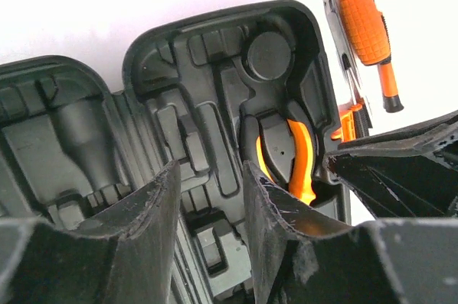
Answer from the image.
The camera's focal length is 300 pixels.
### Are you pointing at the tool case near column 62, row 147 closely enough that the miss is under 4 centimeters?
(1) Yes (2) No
2

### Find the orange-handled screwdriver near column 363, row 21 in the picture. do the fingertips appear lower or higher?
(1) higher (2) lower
2

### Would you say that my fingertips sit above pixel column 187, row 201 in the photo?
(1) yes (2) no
1

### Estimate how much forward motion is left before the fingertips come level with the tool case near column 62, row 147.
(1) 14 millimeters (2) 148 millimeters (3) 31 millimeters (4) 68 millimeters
3

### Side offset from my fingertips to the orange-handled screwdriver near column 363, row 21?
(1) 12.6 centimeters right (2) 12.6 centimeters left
1

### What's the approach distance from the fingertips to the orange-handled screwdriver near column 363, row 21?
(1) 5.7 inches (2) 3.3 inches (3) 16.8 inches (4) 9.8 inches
1

